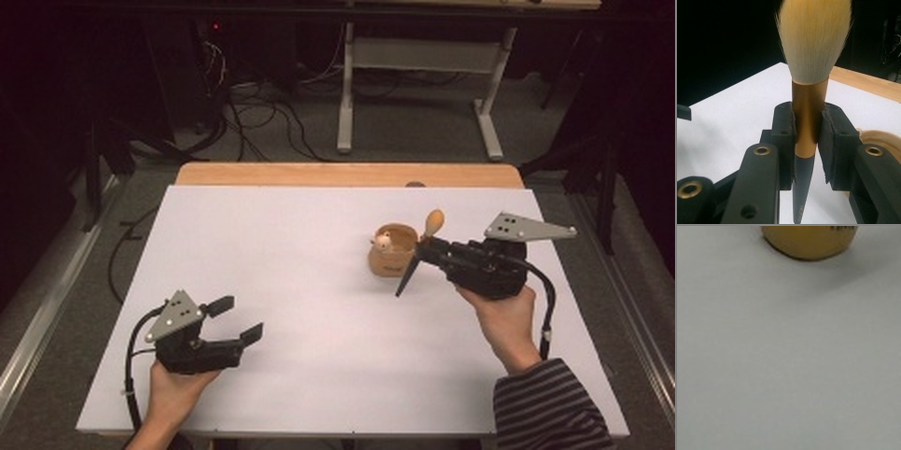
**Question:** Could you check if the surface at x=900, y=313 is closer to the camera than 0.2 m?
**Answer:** no

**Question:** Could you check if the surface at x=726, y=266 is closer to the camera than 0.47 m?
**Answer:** yes

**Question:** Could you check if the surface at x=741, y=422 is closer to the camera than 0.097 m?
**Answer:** no

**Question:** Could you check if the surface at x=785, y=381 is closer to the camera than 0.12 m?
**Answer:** no

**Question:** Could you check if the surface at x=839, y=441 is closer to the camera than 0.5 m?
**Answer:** yes

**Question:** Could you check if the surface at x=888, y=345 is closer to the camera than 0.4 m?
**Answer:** yes

